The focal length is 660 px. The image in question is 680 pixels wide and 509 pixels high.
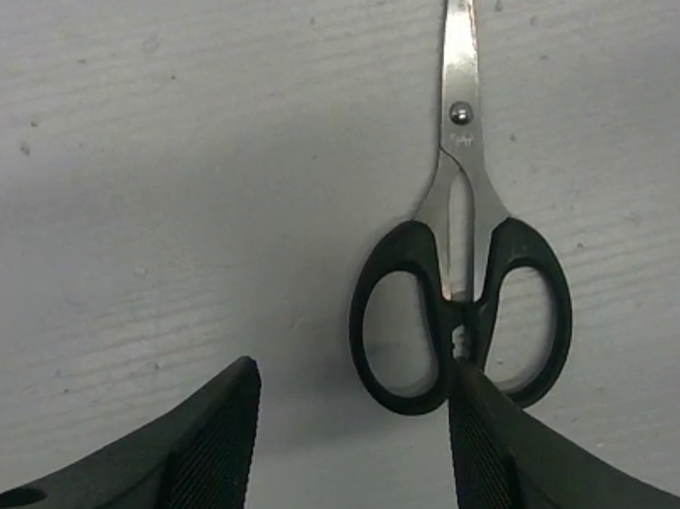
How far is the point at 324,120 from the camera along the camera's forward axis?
6.44 inches

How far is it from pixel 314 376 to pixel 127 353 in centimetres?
4.9

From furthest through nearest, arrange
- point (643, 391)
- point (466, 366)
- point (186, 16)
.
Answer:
point (643, 391), point (186, 16), point (466, 366)

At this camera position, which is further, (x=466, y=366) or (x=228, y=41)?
(x=228, y=41)

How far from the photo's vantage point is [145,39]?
160mm

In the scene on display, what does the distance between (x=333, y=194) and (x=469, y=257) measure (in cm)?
3.9

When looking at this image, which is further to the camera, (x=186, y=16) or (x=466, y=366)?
(x=186, y=16)

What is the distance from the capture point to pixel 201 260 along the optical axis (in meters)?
0.170

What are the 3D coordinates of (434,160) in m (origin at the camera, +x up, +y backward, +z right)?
(0.023, -0.166, 0.024)

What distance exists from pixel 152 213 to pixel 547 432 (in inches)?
4.41

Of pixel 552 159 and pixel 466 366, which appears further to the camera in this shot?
pixel 552 159

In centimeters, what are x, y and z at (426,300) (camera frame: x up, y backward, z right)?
(-1.2, -17.1, 2.3)

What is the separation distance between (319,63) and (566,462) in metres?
0.112

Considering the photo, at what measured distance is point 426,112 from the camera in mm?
163

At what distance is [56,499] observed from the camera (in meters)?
0.076

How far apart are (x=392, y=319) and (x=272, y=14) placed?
81mm

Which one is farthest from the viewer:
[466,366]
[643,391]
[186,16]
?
[643,391]

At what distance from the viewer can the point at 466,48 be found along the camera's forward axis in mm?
160

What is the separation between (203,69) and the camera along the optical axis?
0.528ft

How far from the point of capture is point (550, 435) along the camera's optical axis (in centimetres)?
9.5

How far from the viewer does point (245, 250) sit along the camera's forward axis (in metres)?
0.170

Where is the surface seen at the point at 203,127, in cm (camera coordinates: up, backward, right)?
(3.1, -16.4, -3.3)

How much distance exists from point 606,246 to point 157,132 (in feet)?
0.388
